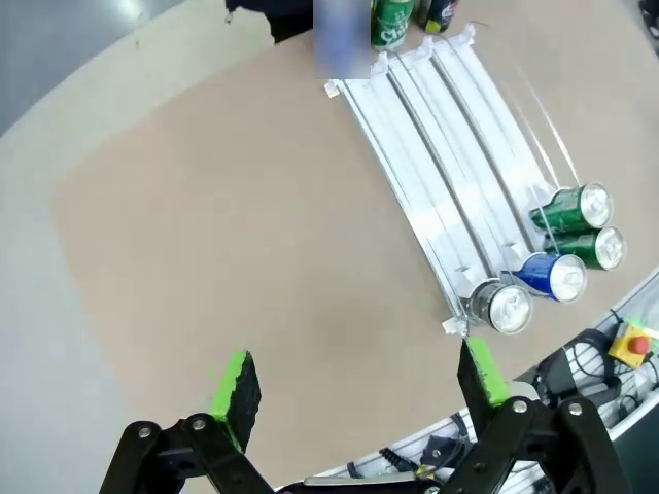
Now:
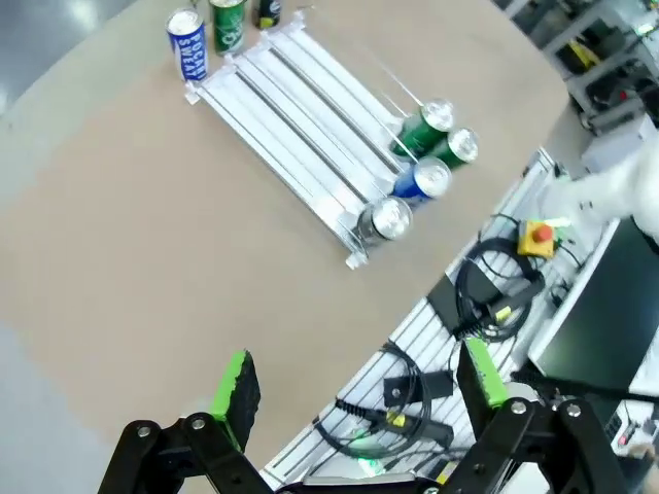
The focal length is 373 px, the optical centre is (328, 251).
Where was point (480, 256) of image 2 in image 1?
[572, 345]
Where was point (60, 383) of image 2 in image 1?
[105, 338]
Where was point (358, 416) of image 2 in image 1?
[390, 462]
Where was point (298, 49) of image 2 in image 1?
[460, 67]
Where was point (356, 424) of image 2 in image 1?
[385, 468]
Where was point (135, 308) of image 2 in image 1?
[206, 295]
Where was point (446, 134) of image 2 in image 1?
[595, 231]
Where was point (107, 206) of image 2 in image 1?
[206, 180]
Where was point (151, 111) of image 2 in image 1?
[281, 90]
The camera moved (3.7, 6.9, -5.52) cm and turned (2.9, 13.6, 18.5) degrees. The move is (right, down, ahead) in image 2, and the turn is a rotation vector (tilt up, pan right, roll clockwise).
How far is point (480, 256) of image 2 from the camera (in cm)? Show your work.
Match in image 1: (572, 345)
Lens distortion: too large to triangulate
Estimated depth ≈ 76.8 cm
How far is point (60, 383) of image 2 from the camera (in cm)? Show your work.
Match in image 1: (105, 338)
Lens distortion: too large to triangulate
Estimated depth ≈ 45.0 cm
